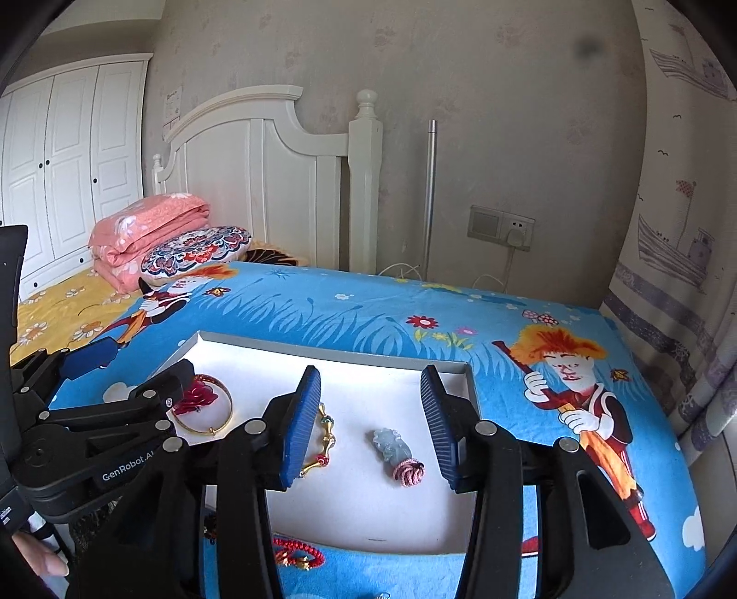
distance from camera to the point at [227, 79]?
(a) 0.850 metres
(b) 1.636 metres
(a) 0.850 metres
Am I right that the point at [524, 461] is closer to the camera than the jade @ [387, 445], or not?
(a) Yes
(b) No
(a) Yes
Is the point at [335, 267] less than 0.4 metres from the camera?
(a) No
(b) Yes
(a) No
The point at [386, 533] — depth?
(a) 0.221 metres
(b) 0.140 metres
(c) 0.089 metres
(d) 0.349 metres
(b) 0.140 metres
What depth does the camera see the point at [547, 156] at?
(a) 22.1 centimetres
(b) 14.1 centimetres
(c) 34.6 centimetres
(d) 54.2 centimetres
(d) 54.2 centimetres
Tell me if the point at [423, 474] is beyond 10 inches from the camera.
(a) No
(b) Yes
(a) No
